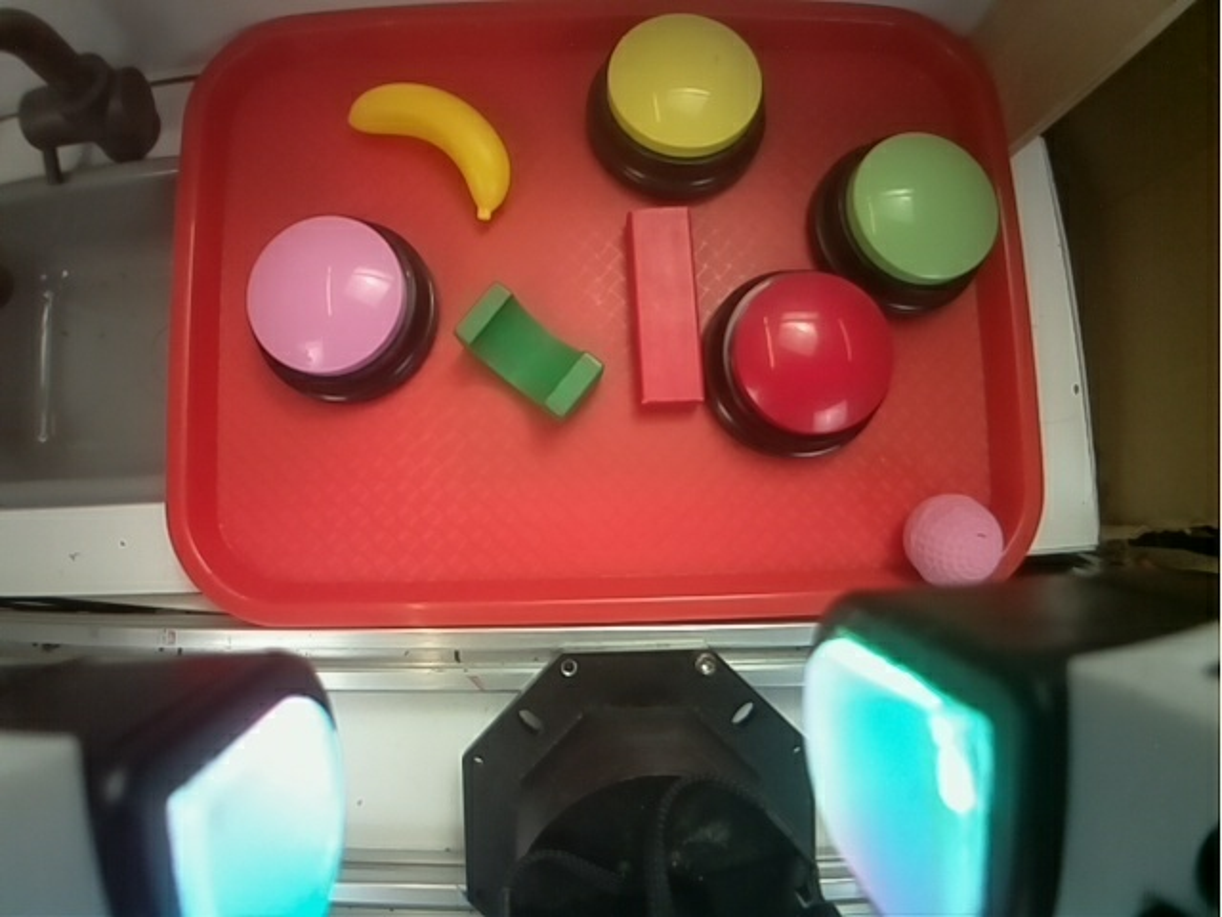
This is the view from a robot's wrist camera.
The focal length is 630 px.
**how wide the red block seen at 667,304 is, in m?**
0.028

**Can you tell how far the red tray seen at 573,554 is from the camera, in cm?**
29.2

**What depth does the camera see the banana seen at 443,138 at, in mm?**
292

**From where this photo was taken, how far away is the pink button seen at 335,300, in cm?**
26.5

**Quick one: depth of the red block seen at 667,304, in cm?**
28.4

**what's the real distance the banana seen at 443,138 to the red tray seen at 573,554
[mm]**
205

